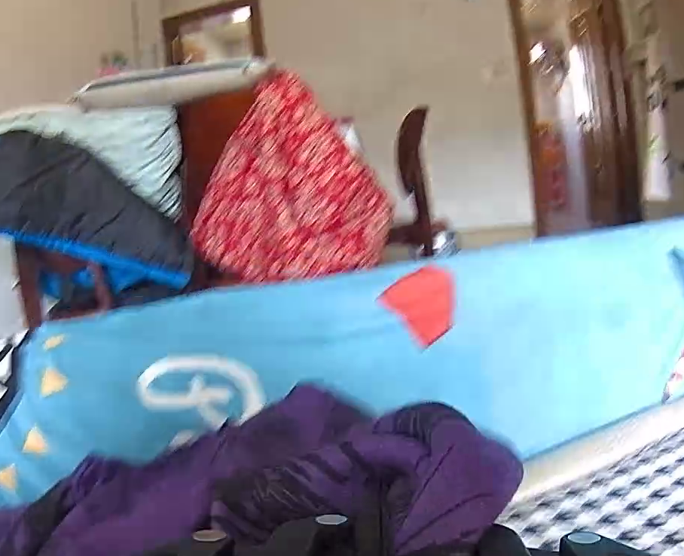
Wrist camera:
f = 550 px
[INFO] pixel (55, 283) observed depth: 131.4 cm.
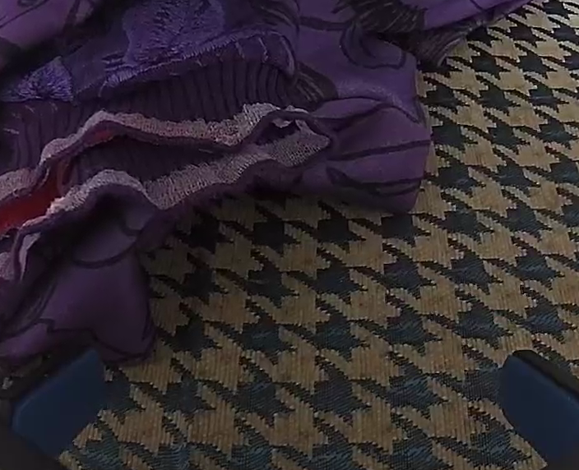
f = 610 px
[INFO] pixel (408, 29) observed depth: 23.9 cm.
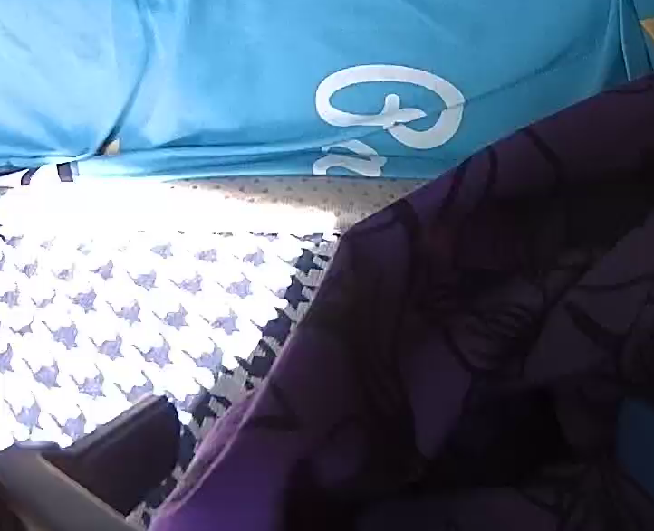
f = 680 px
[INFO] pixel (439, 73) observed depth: 32.8 cm.
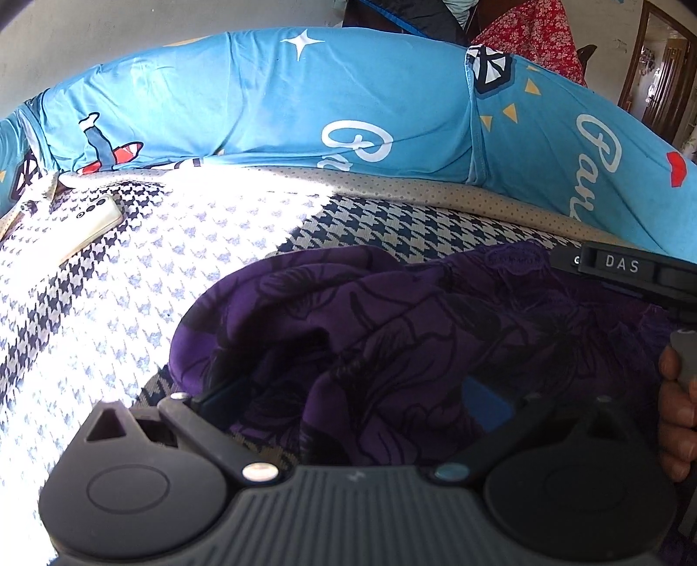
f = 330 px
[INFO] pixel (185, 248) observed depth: 25.8 cm.
